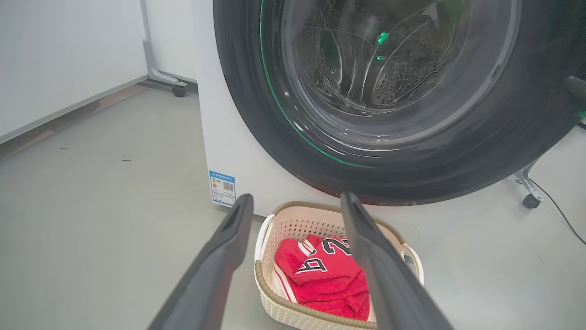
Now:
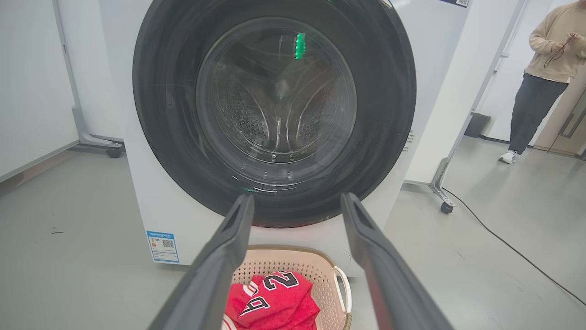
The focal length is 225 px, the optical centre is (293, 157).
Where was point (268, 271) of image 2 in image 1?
[324, 233]
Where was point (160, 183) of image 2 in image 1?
[228, 122]
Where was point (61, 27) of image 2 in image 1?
out of view
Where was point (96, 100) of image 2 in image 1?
[165, 35]
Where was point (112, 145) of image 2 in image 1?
[178, 83]
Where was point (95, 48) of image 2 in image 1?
out of view
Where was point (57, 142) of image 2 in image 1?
[129, 75]
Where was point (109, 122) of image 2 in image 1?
[176, 59]
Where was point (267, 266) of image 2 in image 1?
[324, 228]
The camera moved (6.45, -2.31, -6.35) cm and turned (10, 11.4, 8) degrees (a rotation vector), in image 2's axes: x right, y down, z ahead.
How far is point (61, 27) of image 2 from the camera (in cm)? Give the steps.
In image 1: out of view, so can't triangulate
Depth ≈ 79.6 cm
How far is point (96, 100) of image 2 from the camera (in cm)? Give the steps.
In image 1: (165, 35)
Lens distortion: too large to triangulate
Depth ≈ 94.2 cm
